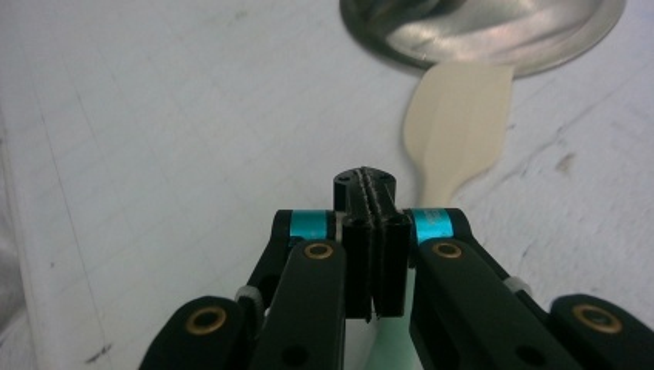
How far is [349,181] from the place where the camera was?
0.092 metres

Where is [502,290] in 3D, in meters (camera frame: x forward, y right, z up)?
(0.056, 0.030, -0.018)

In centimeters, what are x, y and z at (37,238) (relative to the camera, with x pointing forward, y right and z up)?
(15.8, -13.7, -2.6)

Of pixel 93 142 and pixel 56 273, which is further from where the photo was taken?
pixel 93 142

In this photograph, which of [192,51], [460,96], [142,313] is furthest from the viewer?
[192,51]

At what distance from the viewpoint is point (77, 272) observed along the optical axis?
145mm

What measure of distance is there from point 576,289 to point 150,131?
19.9 centimetres

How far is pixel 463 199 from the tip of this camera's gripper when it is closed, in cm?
4.8

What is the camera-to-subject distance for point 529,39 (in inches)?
6.27

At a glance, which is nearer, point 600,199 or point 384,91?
point 600,199

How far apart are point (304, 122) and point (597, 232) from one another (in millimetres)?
124

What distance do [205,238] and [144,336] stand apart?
0.140ft

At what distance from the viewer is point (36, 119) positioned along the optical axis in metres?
0.201

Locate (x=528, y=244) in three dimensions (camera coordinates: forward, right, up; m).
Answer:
(0.116, 0.070, -0.021)

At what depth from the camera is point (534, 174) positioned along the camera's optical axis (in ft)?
0.420

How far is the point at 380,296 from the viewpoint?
0.077 meters

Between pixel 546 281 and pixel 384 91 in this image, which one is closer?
pixel 546 281

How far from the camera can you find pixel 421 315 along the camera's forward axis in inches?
2.72

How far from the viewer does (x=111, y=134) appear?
0.184 m

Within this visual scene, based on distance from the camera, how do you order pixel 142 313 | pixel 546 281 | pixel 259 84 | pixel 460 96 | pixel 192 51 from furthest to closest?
1. pixel 192 51
2. pixel 259 84
3. pixel 460 96
4. pixel 142 313
5. pixel 546 281

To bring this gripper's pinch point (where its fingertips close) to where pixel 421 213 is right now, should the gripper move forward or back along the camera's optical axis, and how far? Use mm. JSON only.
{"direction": "back", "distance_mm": 31}

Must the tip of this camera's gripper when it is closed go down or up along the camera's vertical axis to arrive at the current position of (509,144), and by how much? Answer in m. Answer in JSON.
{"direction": "up", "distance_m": 0.023}

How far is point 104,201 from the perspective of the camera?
0.532 feet

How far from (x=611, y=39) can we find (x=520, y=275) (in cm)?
12.7

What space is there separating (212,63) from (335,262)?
0.564ft

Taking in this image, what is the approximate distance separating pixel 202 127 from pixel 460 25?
0.141 metres

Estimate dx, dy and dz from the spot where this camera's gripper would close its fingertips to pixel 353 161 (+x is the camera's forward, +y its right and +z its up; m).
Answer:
(0.036, 0.003, 0.017)
